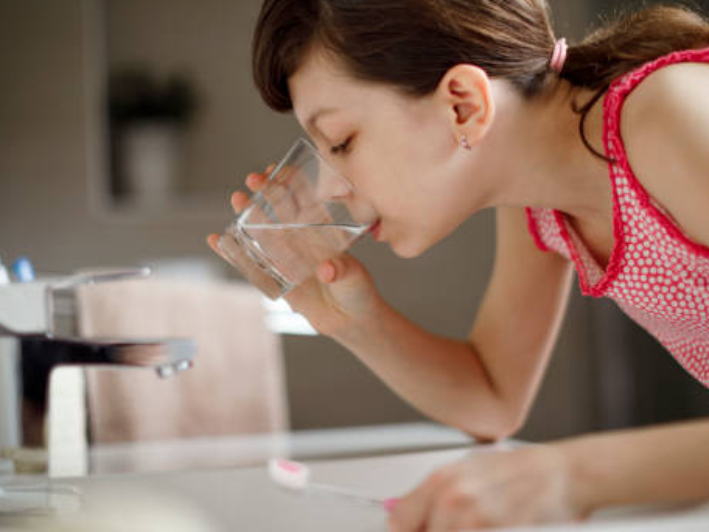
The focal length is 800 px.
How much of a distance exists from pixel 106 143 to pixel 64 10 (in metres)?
0.41

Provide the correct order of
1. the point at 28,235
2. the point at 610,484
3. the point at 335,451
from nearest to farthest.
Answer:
the point at 610,484
the point at 335,451
the point at 28,235

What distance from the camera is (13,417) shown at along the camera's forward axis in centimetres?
72

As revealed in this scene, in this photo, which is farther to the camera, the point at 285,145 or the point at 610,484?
the point at 285,145

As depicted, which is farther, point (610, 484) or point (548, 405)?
point (548, 405)

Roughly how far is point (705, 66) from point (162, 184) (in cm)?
199

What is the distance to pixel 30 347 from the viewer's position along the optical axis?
692 mm

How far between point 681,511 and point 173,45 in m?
2.33

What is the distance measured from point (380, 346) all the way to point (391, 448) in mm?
132

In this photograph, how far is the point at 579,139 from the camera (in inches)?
33.4

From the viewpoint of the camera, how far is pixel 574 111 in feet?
2.75

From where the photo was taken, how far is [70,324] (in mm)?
1008

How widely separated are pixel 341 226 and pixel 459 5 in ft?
0.80

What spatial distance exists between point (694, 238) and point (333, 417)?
72.3 inches

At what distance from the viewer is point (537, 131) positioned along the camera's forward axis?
2.80 feet

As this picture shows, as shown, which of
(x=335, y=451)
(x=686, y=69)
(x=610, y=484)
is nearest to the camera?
(x=610, y=484)

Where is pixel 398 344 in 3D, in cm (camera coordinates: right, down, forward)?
(5, 10, 98)

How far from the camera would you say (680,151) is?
572mm

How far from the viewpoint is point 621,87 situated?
2.29 ft

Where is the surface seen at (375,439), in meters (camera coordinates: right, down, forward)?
(0.04, 0.30, 1.40)

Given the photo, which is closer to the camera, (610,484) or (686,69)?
(610,484)

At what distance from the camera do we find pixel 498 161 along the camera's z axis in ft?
2.79

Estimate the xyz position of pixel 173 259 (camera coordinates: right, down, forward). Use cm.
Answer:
(-55, -2, 245)
